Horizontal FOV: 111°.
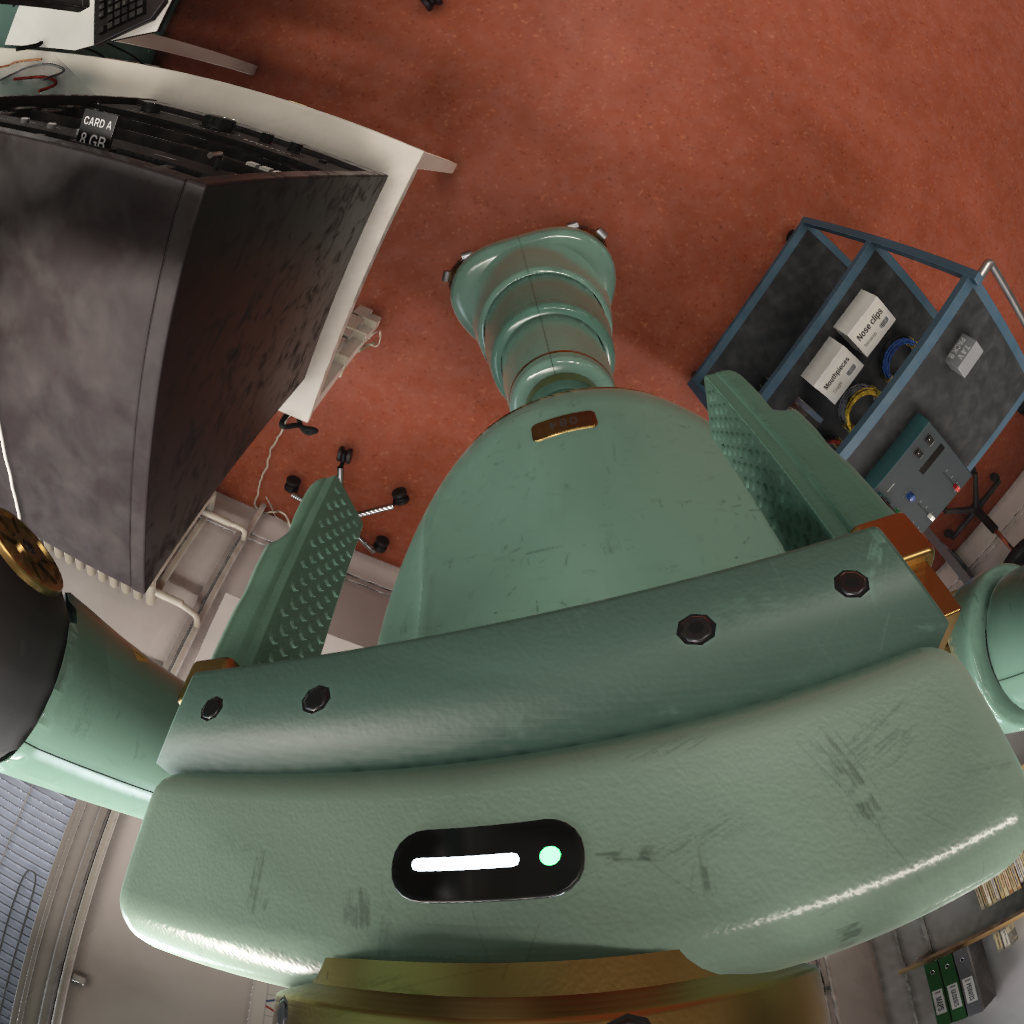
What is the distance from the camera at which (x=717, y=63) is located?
1123mm

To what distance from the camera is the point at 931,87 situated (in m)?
1.021

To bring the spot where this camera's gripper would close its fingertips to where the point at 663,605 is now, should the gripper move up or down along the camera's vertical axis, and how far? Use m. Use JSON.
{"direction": "down", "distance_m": 0.029}

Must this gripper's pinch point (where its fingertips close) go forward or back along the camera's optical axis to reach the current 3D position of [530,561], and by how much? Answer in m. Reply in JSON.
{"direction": "forward", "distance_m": 0.228}

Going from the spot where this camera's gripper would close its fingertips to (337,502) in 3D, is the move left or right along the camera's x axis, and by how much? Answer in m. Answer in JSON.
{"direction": "left", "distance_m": 0.054}

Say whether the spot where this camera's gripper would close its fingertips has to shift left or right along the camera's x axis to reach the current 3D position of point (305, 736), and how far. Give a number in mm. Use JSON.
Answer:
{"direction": "left", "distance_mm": 30}

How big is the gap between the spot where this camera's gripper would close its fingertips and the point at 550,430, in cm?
31.7

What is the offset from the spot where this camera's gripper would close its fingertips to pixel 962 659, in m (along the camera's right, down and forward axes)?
(0.258, 0.103, 0.067)

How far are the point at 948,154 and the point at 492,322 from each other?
76.55 inches

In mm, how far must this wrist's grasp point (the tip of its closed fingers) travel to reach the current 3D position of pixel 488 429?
377

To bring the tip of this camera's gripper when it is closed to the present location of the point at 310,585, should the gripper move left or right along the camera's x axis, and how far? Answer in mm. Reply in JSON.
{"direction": "left", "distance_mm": 54}

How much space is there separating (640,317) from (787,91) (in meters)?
0.975

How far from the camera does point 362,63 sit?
1.135m

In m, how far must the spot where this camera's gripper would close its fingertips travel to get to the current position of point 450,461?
1.843

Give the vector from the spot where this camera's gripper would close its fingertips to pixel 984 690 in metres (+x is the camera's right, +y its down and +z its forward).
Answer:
(0.261, 0.117, 0.047)

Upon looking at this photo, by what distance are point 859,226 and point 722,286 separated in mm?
609

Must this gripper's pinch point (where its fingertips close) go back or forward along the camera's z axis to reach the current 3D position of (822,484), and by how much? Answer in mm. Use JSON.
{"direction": "back", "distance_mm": 65}

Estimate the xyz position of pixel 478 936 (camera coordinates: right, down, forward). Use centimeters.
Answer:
(-0.3, 3.7, 3.6)

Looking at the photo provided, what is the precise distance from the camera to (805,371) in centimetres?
124.8

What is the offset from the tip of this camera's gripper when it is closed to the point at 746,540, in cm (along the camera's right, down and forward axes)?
(16.1, 3.7, 19.3)
